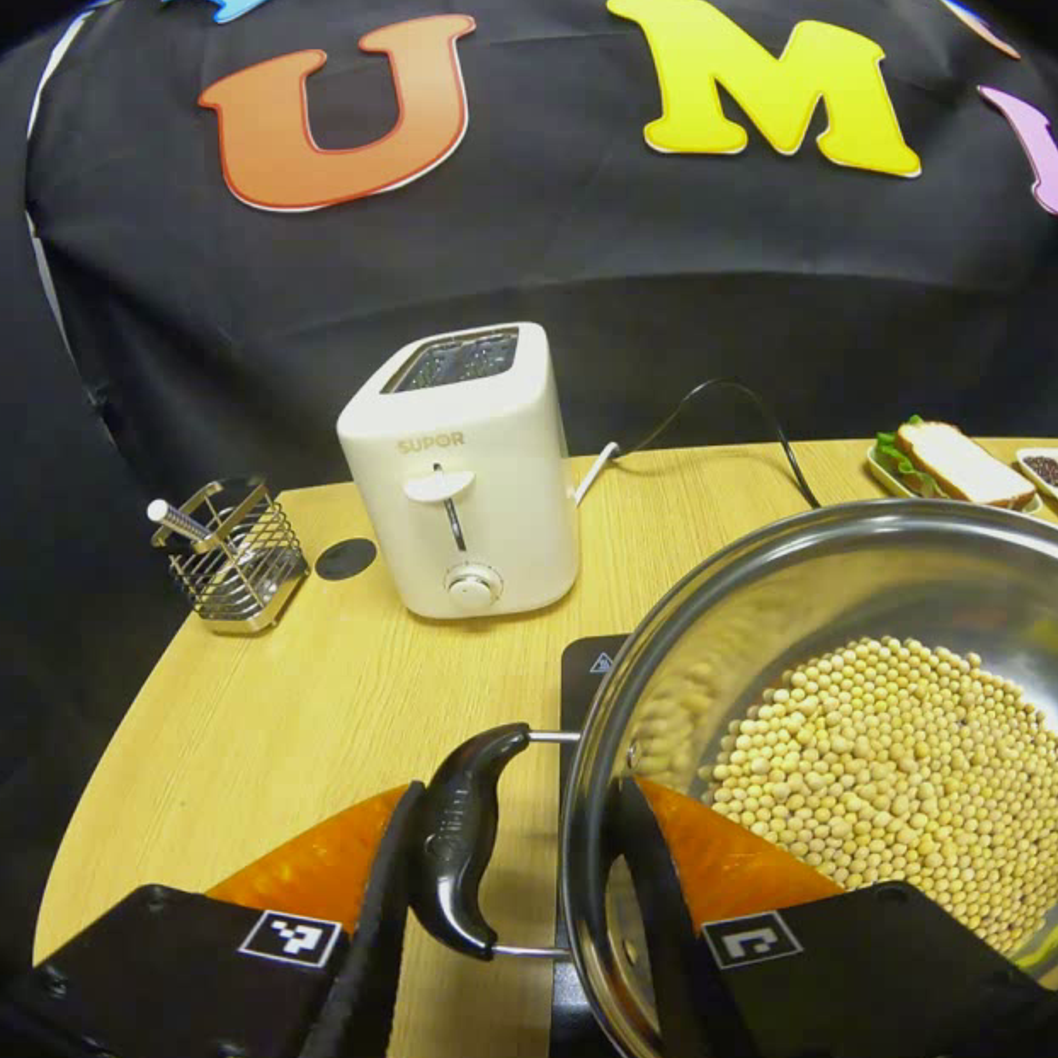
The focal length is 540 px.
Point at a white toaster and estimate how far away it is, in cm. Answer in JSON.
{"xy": [468, 468], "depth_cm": 26.8}
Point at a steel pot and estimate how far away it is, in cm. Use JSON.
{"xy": [989, 570], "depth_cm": 17.5}
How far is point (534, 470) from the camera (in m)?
0.281
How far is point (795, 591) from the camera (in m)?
0.185
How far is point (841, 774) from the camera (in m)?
0.162
